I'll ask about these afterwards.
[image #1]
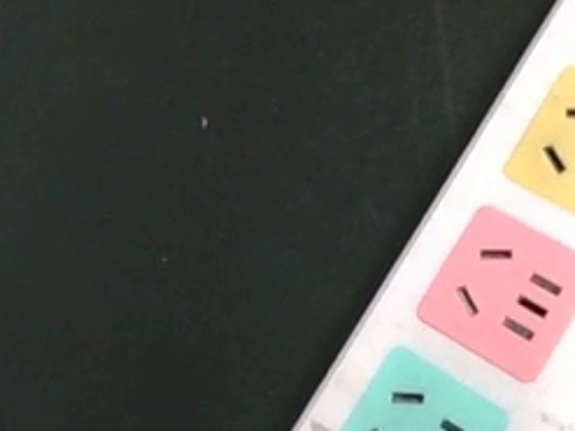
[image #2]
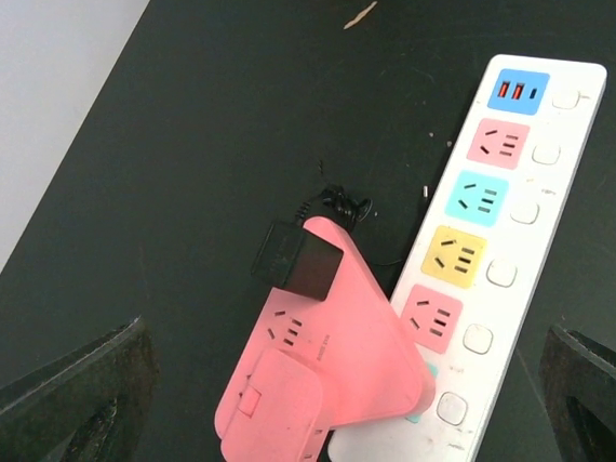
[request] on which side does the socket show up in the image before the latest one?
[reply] right
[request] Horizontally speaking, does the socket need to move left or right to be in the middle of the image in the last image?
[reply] left
